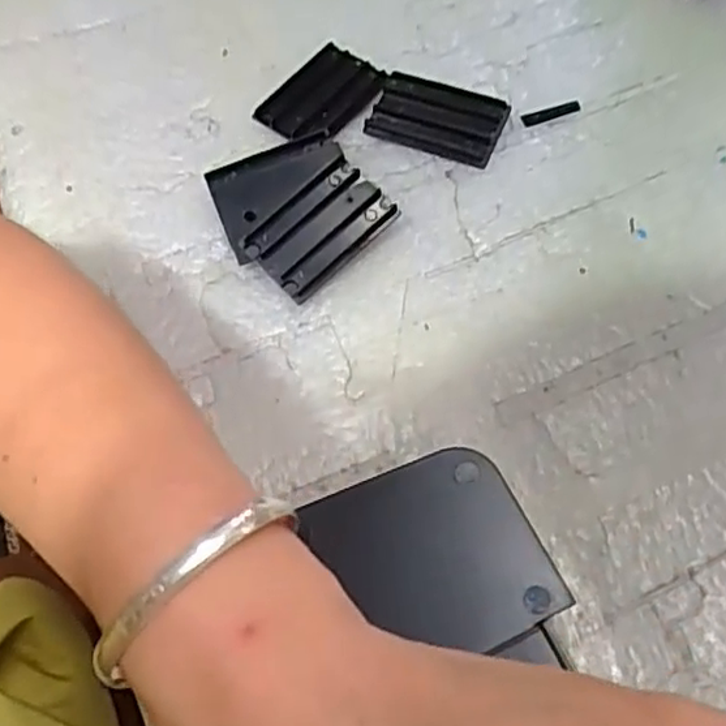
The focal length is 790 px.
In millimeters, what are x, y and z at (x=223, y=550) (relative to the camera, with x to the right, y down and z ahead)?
(-30, 40, 171)

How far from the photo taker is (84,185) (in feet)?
1.101

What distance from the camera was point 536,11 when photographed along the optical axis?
0.373m

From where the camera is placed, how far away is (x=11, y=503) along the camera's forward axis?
0.674 feet

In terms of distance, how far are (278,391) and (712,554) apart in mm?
158

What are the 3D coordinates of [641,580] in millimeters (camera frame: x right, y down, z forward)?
(90, 70, 255)

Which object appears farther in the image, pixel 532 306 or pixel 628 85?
pixel 628 85

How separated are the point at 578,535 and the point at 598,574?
14 mm

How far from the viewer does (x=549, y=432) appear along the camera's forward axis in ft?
0.920

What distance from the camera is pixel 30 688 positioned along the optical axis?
33.0 centimetres

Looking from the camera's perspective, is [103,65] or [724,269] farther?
[103,65]

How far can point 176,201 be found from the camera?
33.4 centimetres

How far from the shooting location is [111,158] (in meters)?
0.344

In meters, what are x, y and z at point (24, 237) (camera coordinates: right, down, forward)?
(-0.106, -0.039, 0.248)

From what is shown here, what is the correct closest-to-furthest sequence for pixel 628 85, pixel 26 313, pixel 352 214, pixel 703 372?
1. pixel 26 313
2. pixel 703 372
3. pixel 352 214
4. pixel 628 85

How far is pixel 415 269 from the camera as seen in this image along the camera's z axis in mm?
313

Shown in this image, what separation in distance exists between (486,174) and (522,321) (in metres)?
0.071

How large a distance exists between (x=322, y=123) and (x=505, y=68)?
90mm

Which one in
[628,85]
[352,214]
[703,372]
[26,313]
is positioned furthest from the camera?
[628,85]

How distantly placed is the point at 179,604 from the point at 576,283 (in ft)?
0.661

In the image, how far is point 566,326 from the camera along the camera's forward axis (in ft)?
0.969

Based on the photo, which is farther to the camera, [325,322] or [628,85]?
[628,85]

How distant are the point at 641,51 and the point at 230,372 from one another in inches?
9.16
